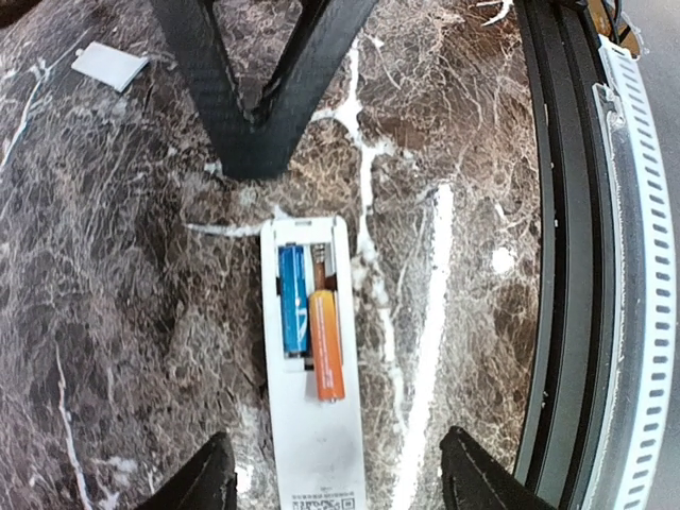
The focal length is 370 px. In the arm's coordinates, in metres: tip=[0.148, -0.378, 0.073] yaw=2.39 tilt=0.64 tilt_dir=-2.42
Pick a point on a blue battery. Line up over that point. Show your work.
Blue battery: pixel (291, 255)
Going straight down, the gripper lands at: (331, 419)
Offset right in the image ~ -0.015 m
Offset up in the image ~ 0.066 m
Image right, in the arm's axes = (cos(yaw), sin(yaw)) = (cos(2.39), sin(2.39)) = (-0.731, 0.683)
Image up, in the arm's axes = (-sin(yaw), cos(yaw)) = (-0.683, -0.731)
Move = offset right * image right + offset up * image up = -0.015 * (-0.731, 0.683) + 0.066 * (-0.683, -0.731) = (-0.034, -0.058) m
Goal = tip + move = (0.148, -0.378) + (-0.034, -0.058) = (0.114, -0.436) m
Distance to move = sqrt((-0.034)**2 + (-0.058)**2) = 0.067 m
Lined up to begin with (within 0.02 m)? 0.067 >= 0.02, so no
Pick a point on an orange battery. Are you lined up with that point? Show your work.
Orange battery: pixel (326, 353)
Going straight down, the gripper lands at: (331, 419)
Offset right in the image ~ -0.002 m
Offset up in the image ~ 0.027 m
Image right, in the arm's axes = (cos(yaw), sin(yaw)) = (cos(2.39), sin(2.39)) = (-0.731, 0.683)
Image up, in the arm's axes = (-sin(yaw), cos(yaw)) = (-0.683, -0.731)
Move = offset right * image right + offset up * image up = -0.002 * (-0.731, 0.683) + 0.027 * (-0.683, -0.731) = (-0.017, -0.021) m
Goal = tip + move = (0.148, -0.378) + (-0.017, -0.021) = (0.131, -0.399) m
Distance to move = sqrt((-0.017)**2 + (-0.021)**2) = 0.027 m
Lined up (within 0.02 m)? 0.027 >= 0.02, so no
